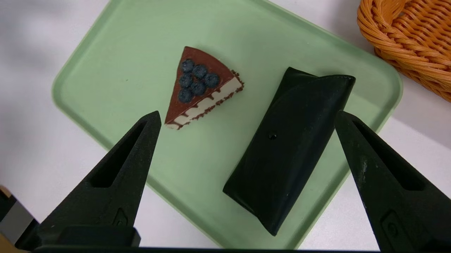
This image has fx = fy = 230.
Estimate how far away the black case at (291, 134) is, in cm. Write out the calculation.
Actual size: about 15.4 cm
Edges: (250, 211), (323, 76)
Apparent size = sqrt((323 - 250)^2 + (211 - 76)^2) = 153 px
Distance = focal length * actual size / apparent size = 230 * 15.4 / 153 = 23.2 cm
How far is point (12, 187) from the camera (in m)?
0.320
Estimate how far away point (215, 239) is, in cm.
25.5
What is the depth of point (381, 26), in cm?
18.1
